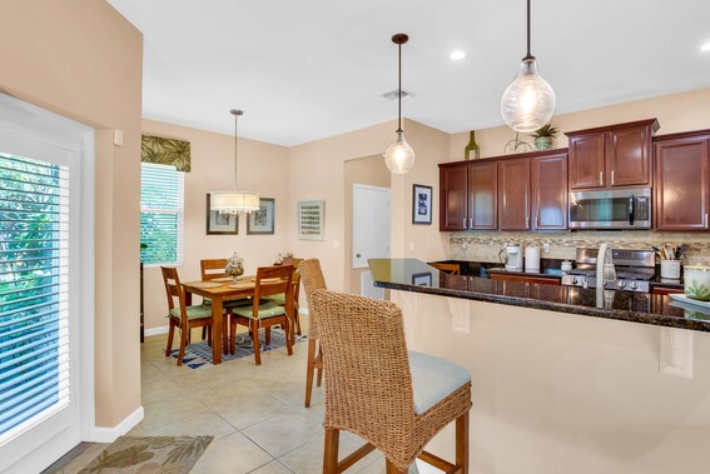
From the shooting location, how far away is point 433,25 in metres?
2.53

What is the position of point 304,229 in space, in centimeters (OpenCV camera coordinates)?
(-77, -12, 594)

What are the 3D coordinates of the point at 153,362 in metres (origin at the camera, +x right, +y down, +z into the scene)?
(-1.97, 1.23, 3.84)

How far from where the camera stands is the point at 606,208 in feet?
12.3

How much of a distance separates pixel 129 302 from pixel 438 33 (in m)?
2.79

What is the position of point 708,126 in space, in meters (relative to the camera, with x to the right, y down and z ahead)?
(3.33, -1.04, 3.41)

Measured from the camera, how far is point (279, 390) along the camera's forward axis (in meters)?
3.17

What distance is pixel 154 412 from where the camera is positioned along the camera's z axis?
9.27ft

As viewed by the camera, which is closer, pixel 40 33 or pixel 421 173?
pixel 40 33

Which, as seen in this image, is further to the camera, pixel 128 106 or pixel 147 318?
pixel 147 318

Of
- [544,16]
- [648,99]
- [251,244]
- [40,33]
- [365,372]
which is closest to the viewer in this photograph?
[365,372]

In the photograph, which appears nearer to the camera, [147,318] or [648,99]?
[648,99]

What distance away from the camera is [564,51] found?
2.84 meters

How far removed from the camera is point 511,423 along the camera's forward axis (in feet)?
5.58

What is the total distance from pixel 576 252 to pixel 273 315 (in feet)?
11.2

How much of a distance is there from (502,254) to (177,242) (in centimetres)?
423

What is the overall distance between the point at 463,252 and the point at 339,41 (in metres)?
3.49

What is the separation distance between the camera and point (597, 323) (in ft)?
4.71

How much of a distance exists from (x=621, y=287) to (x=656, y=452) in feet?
8.89

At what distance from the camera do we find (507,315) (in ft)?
5.60

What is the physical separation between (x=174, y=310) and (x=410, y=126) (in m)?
3.33

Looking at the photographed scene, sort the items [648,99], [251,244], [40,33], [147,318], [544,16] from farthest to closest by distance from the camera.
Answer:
[251,244]
[147,318]
[648,99]
[544,16]
[40,33]

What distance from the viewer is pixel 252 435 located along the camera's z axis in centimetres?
252
